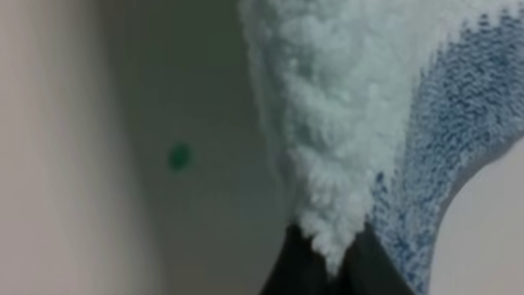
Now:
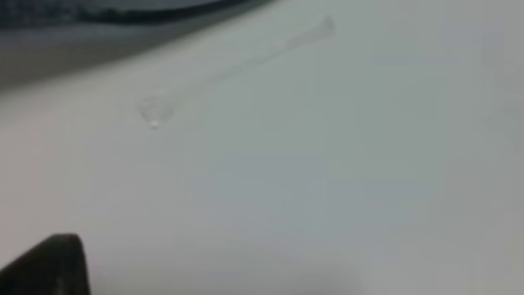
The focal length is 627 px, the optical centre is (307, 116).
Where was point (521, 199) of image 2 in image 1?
out of view
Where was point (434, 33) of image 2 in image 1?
out of view
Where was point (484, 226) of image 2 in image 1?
out of view
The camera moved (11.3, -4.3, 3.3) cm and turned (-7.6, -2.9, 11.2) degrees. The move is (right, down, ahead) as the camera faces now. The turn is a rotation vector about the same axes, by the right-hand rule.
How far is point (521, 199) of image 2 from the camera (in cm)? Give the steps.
In image 1: out of view, so can't triangulate
Depth ~ 28.0 cm
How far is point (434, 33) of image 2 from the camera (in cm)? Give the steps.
In image 1: out of view, so can't triangulate
Depth ~ 23.6 cm
